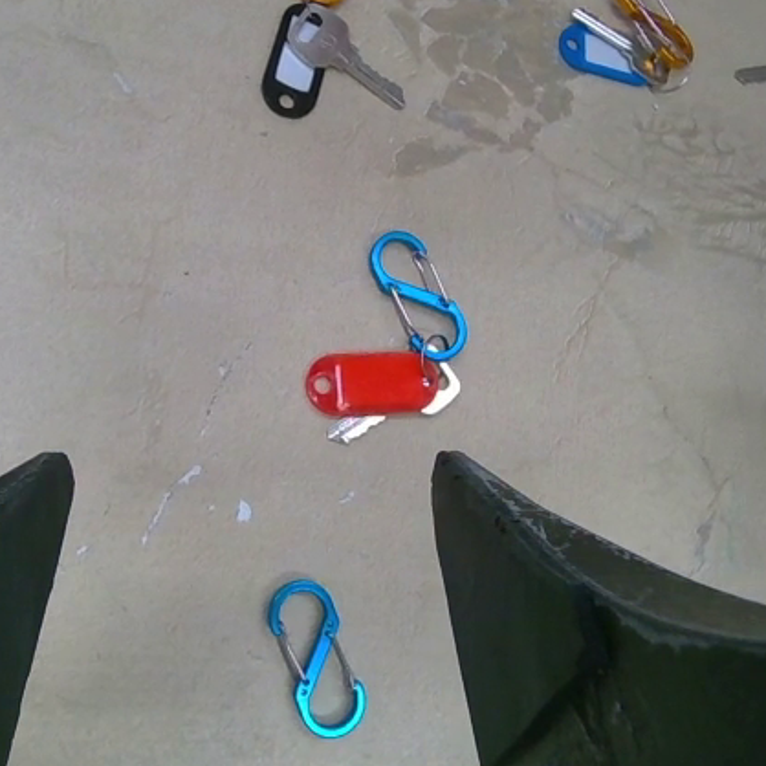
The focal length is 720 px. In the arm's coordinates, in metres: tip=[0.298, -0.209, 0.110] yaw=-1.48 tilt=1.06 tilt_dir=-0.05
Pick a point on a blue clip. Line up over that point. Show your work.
Blue clip: at (420, 292)
Where the gripper would land: (190, 482)
Gap right in the picture ≈ 0.082 m
Gap up in the picture ≈ 0.069 m
Picture right, in the arm's axes = (cos(yaw), sin(yaw)) = (cos(-1.48), sin(-1.48)) = (0.091, -0.996)
Picture up, in the arm's axes = (-sin(yaw), cos(yaw)) = (0.996, 0.091)
Move = gap right * picture right + gap up * picture up = 0.082 * (0.091, -0.996) + 0.069 * (0.996, 0.091) = (0.076, -0.075) m
Goal = tip + move = (0.298, -0.209) + (0.076, -0.075) = (0.374, -0.284) m
Length of the move = sqrt(0.076^2 + (-0.075)^2) = 0.107 m
Lined up to begin with (within 0.02 m)? 0.107 >= 0.02, so no
